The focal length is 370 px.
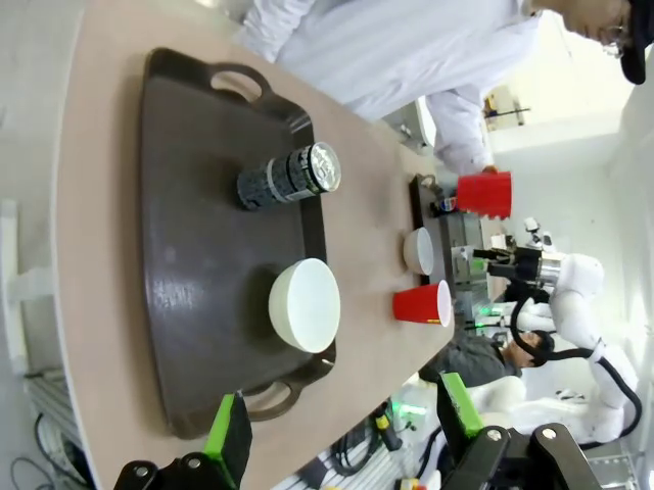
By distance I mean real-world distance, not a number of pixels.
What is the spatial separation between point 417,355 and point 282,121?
658 mm

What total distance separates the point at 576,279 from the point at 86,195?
928mm

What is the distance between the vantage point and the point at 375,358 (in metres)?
0.687

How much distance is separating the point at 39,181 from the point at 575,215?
5.088 meters

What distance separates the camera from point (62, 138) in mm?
245

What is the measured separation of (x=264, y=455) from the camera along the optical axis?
399mm

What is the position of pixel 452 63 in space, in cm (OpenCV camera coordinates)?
(23.2, -34.6, 59.9)

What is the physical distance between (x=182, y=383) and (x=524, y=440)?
12.54 inches

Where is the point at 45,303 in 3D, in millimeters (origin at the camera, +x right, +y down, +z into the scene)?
(-753, 142, 786)

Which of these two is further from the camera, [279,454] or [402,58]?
[402,58]

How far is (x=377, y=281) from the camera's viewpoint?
729mm

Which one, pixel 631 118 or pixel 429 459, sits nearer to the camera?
pixel 429 459

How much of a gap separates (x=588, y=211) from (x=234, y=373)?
16.109 ft

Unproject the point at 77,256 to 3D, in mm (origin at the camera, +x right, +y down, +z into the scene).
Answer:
(-201, 5, 252)

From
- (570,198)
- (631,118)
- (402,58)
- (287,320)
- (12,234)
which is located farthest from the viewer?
(570,198)

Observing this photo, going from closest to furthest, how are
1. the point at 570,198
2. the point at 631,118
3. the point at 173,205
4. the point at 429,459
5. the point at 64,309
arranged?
1. the point at 64,309
2. the point at 173,205
3. the point at 429,459
4. the point at 631,118
5. the point at 570,198

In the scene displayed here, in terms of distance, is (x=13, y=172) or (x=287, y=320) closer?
(x=287, y=320)

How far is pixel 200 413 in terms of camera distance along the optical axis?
1.085 ft

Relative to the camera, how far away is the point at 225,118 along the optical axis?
0.416 meters

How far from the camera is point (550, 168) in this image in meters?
4.012

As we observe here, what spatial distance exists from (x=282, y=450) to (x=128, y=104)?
0.437 metres

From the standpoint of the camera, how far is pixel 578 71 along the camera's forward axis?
10.288ft

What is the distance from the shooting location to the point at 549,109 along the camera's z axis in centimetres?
344.2
